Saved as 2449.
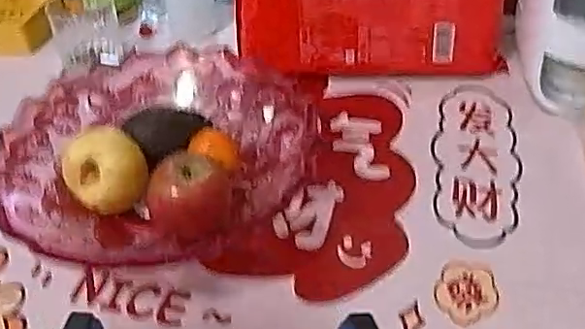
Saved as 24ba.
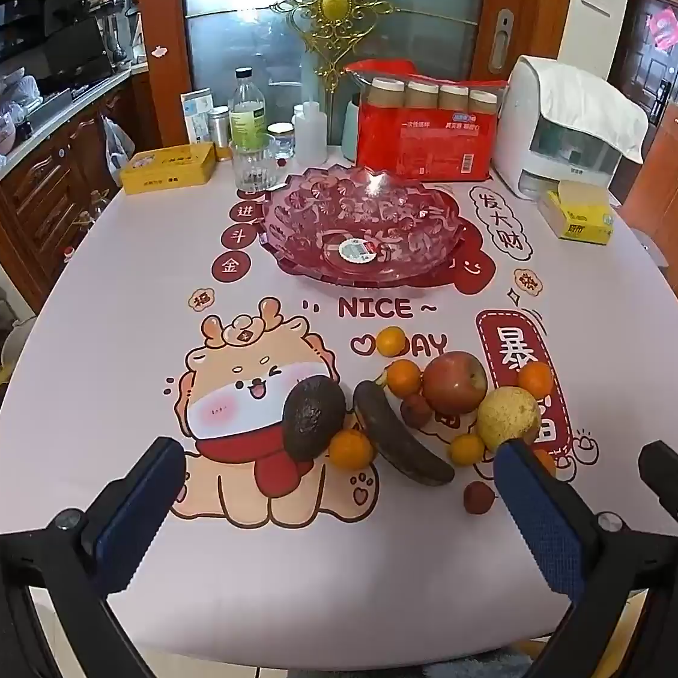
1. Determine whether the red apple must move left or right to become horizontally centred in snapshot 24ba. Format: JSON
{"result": "left"}
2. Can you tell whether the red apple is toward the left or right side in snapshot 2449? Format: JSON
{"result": "left"}
